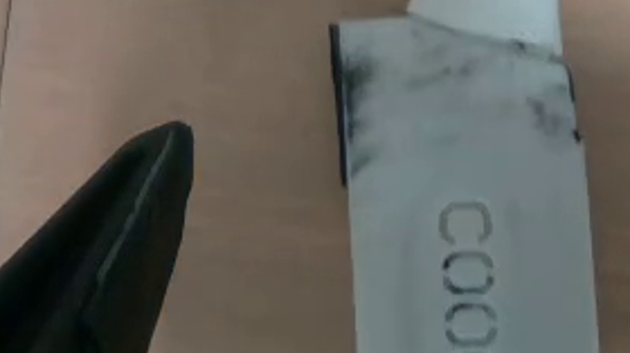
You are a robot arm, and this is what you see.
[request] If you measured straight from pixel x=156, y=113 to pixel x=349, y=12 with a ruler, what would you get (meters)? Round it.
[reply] roughly 0.05 m
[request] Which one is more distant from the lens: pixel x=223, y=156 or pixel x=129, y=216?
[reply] pixel x=223, y=156
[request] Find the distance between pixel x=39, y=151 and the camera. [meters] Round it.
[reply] roughly 0.16 m
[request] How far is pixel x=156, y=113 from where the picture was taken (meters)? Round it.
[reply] roughly 0.16 m
